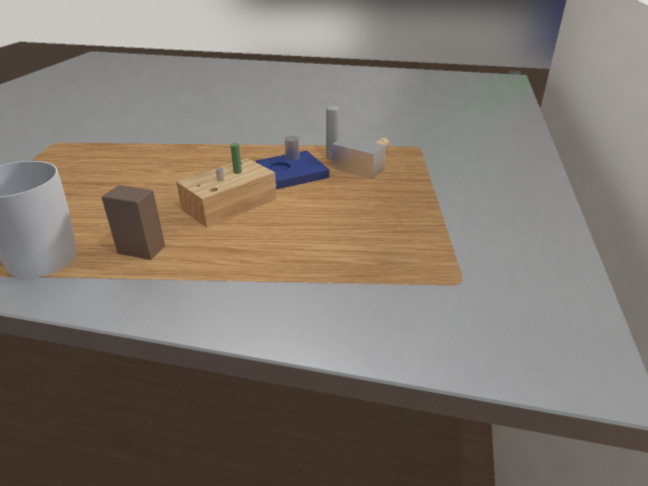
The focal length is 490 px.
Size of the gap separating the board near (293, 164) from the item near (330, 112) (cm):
3
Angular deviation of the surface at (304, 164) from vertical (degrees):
90
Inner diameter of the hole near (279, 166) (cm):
3
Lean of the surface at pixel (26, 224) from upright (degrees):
3
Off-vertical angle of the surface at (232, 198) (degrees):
0
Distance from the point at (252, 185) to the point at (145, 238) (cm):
16
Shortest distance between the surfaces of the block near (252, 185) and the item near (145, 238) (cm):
6
